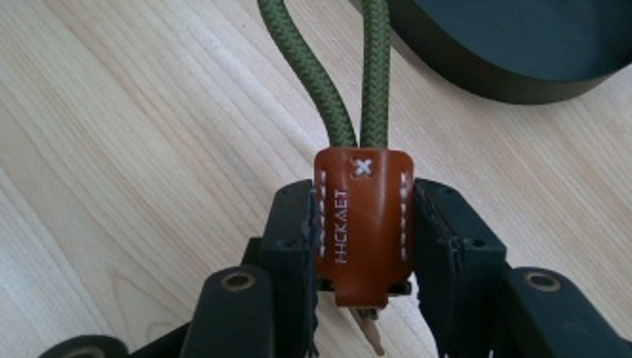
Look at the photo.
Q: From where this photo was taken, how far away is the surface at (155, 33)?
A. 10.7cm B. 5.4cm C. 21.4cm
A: C. 21.4cm
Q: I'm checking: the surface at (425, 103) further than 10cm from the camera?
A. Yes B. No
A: A. Yes
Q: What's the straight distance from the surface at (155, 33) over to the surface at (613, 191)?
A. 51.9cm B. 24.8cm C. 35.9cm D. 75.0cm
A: B. 24.8cm
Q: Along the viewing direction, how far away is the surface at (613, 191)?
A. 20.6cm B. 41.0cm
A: A. 20.6cm
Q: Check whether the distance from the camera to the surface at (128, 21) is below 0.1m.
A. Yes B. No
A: B. No
